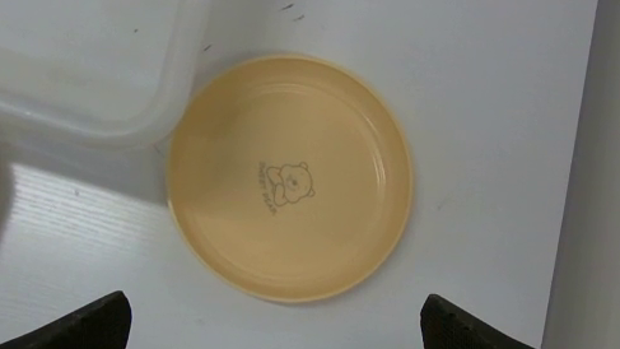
What's the camera depth reading for the round tan-yellow plate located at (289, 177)? Tell me briefly. Answer: Somewhere near 41.9 cm.
